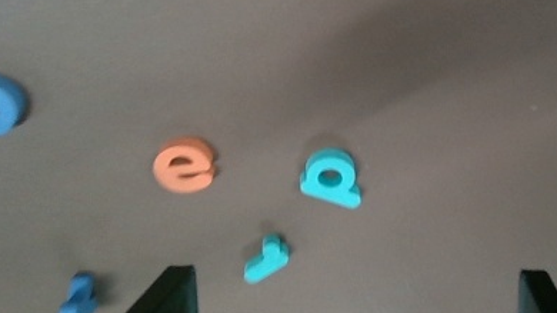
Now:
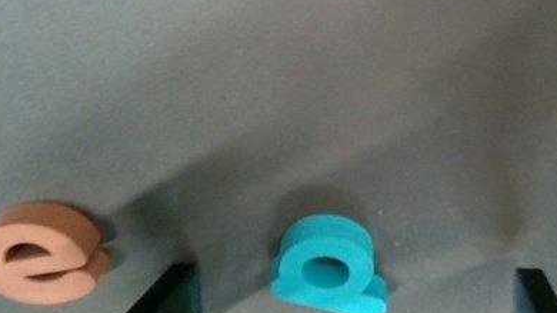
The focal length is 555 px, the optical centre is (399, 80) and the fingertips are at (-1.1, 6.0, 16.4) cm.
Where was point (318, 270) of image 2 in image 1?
[326, 176]
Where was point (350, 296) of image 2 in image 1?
[341, 192]
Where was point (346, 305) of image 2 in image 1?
[339, 197]
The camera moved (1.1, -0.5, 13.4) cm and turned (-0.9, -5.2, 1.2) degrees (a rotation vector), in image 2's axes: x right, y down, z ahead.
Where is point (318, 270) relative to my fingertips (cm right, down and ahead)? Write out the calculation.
Match in image 1: (326, 176)
Lens distortion: small
Without the rotation = (326, 176) rotated by (0.9, 5.2, -1.2) degrees = (379, 167)
Disparity in y = 167 - 270 = -103 px
Pixels from centre = 167 - 80 = 87 px
Depth = (focal length * move down - pixels from centre * move ahead) / disparity = (555 * (-0.5) - 87 * 13.4) / (-103) = (-277.5 - 1165.8) / (-103) = -1443.3 / (-103) = 14.0 cm
Right of the camera = (x - centre x) * depth / focal length = (318 - 399) * 14.0 / 555 = -2.0 cm
Down from the camera = (y - centre y) * depth / focal length = (270 - 80) * 14.0 / 555 = 4.8 cm
From the fingertips = (right, down, depth) - fingertips = (-2.0, 4.8, 14.0) - (-1.1, 6.0, 16.4) = (-0.9, -1.2, -2.4) cm
If I closed now, would that point be between the fingertips? maybe
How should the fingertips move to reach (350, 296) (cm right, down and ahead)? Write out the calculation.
Match in image 1: (341, 192)
Lens distortion: small
Without the rotation = (341, 192) rotated by (0.9, 5.2, -1.2) degrees = (394, 183)
Disparity in y = 183 - 296 = -113 px
Pixels from centre = 183 - 80 = 103 px
Depth = (focal length * move down - pixels from centre * move ahead) / disparity = (555 * (-0.5) - 103 * 13.4) / (-113) = (-277.5 - 1380.2) / (-113) = -1657.7 / (-113) = 14.7 cm
Right of the camera = (x - centre x) * depth / focal length = (350 - 399) * 14.7 / 555 = -1.3 cm
Down from the camera = (y - centre y) * depth / focal length = (296 - 80) * 14.7 / 555 = 5.7 cm
From the fingertips = (right, down, depth) - fingertips = (-1.3, 5.7, 14.7) - (-1.1, 6.0, 16.4) = (-0.2, -0.3, -1.7) cm
If I closed now, would that point be between the fingertips? yes
